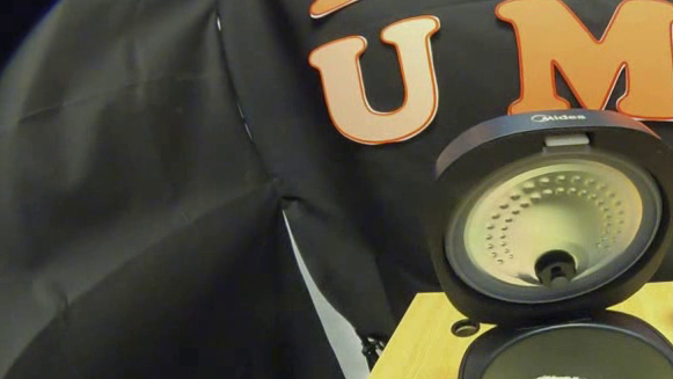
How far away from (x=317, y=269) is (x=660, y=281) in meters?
0.93

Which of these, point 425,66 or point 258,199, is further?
point 258,199

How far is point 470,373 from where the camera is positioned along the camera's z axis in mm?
306

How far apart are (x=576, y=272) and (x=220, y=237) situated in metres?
0.76

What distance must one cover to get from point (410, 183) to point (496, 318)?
0.53 m

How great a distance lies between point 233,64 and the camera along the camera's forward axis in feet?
3.27

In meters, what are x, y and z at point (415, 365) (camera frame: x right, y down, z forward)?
(0.119, 0.343, 0.565)

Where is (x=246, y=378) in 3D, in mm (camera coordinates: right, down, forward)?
(-268, 488, 804)

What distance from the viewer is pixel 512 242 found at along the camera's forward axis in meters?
0.31

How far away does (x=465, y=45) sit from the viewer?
2.224 ft

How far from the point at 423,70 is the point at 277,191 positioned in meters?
0.55

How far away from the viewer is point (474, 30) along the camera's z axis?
2.153 ft

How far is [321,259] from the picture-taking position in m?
1.09

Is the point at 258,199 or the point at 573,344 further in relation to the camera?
the point at 258,199

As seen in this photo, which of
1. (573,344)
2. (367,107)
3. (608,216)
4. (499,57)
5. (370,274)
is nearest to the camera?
(608,216)

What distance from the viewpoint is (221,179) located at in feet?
2.96

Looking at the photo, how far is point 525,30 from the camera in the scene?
0.59m

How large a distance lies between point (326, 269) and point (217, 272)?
1.262 ft

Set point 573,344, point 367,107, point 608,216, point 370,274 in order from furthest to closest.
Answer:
point 370,274, point 367,107, point 573,344, point 608,216

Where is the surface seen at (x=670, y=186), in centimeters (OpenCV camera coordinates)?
(24.2, -1.8, 19.6)

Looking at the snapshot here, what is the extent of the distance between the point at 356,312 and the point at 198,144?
738 mm

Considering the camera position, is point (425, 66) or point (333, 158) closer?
point (425, 66)

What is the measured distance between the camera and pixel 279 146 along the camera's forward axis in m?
1.03
